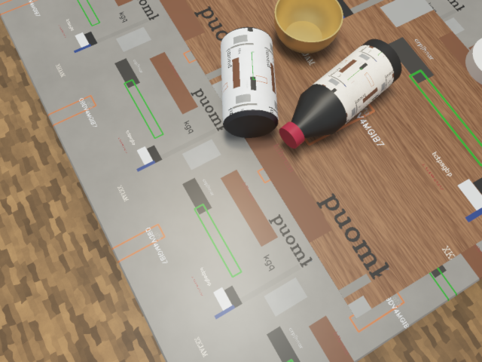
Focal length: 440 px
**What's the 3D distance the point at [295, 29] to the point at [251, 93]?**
Around 7 inches

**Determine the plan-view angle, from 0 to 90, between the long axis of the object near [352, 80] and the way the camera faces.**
Around 44 deg

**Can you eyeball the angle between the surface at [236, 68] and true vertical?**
Around 61 deg

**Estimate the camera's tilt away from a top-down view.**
Around 20 deg

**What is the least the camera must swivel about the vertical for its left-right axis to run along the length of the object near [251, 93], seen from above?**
Around 88 deg

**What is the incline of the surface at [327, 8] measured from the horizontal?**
Around 76 deg

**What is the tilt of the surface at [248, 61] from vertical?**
Around 88 deg

